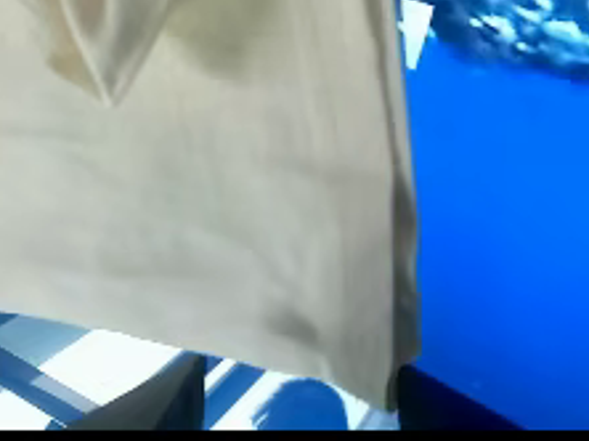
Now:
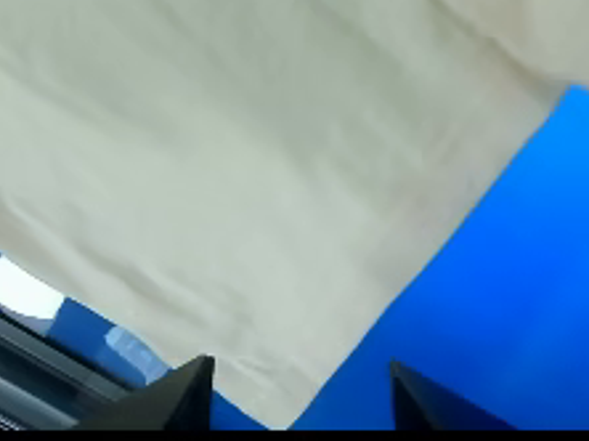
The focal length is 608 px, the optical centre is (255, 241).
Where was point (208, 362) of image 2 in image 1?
on the gripper
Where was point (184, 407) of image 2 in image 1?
on the gripper
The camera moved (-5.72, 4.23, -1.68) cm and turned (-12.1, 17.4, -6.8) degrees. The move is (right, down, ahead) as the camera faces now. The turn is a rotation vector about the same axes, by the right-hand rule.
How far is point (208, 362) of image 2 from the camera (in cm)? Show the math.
In image 1: it moves with the camera, so can't triangulate
Depth ≈ 15.9 cm
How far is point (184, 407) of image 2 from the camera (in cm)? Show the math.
In image 1: it moves with the camera, so can't triangulate
Depth ≈ 13.4 cm
